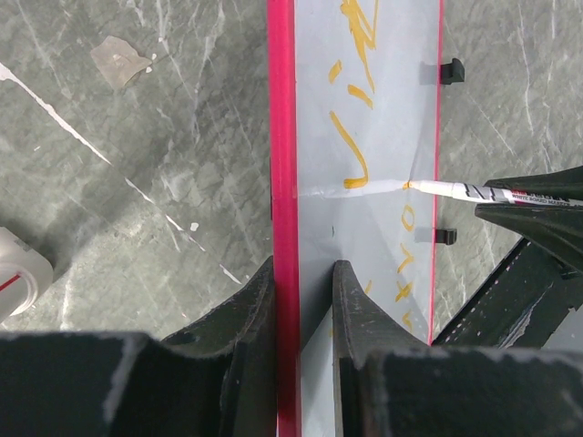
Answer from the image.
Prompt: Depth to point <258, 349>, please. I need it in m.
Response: 0.072 m

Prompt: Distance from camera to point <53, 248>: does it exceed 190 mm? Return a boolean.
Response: True

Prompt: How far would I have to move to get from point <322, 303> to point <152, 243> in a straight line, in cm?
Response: 21.6 cm

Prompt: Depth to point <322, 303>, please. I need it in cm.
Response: 13.3 cm

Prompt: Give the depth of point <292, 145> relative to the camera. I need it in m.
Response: 0.110 m

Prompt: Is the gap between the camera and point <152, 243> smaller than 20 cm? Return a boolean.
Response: False

